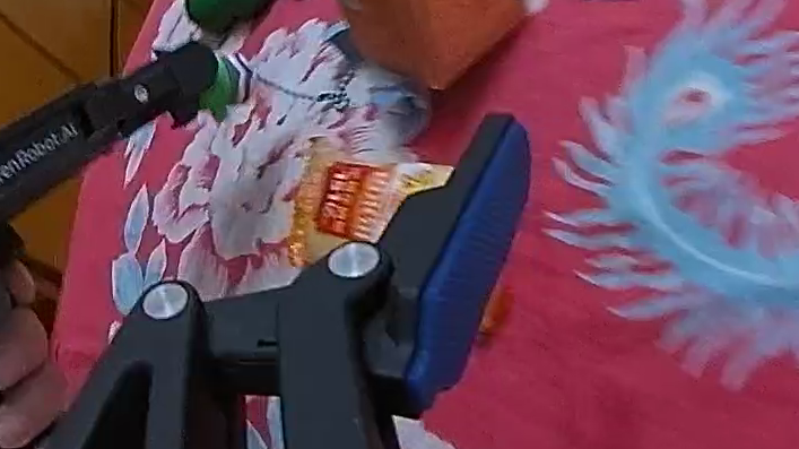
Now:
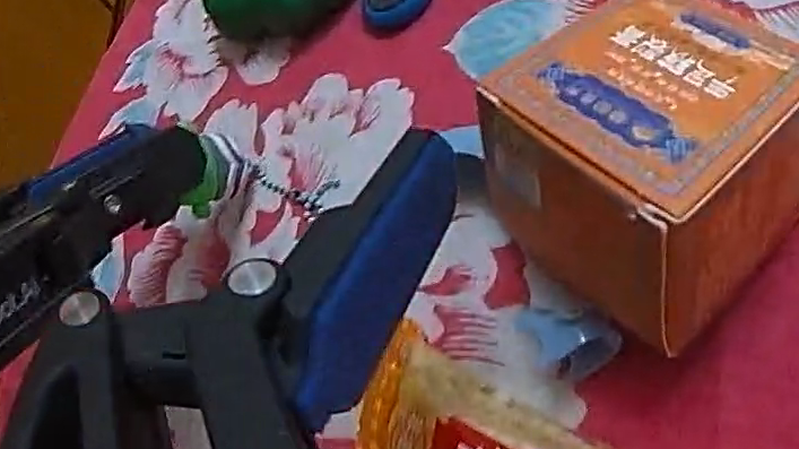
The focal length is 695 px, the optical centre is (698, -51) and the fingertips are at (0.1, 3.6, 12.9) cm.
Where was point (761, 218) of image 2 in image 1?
out of view
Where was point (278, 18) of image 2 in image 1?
[239, 5]
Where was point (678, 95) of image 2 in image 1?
out of view
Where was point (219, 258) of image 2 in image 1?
[215, 167]
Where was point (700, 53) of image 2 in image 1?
out of view
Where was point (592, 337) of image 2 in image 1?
[405, 96]
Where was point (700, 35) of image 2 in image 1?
out of view
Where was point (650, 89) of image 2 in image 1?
out of view
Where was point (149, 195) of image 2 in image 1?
[170, 84]
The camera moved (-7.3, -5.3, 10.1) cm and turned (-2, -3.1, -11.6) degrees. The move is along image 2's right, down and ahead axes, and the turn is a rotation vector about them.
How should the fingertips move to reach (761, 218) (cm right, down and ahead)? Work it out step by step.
In image 1: out of view, so can't triangulate
Estimated depth ≈ 11.5 cm
Right of the camera ≈ 1.1 cm
Down from the camera ≈ 4.7 cm
From the fingertips = (right, down, depth) - fingertips = (1.1, 4.7, 11.5) - (0.1, 3.6, 12.9) = (1.0, 1.1, -1.4) cm
Is that point where the fingertips would close? yes
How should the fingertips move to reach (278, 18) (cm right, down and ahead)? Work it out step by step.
In image 1: (239, 5)
Lens distortion: too large to triangulate
Estimated depth ≈ 21.6 cm
Right of the camera ≈ -15.1 cm
Down from the camera ≈ 2.5 cm
From the fingertips = (right, down, depth) - fingertips = (-15.1, 2.5, 21.6) - (0.1, 3.6, 12.9) = (-15.2, -1.1, 8.7) cm
Is that point where the fingertips would close? no
